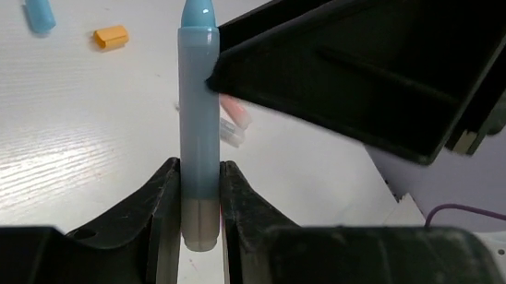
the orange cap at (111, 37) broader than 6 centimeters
no
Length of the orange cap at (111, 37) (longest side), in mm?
I'd say 39 millimeters.
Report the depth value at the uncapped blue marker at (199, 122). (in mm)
It's roughly 122 millimeters from the lens.
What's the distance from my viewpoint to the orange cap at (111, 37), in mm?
The camera is 417 millimeters from the orange cap at (111, 37).
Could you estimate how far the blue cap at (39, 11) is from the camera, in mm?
Its depth is about 374 millimeters.
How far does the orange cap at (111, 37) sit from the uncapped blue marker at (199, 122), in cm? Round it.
roughly 33 centimeters
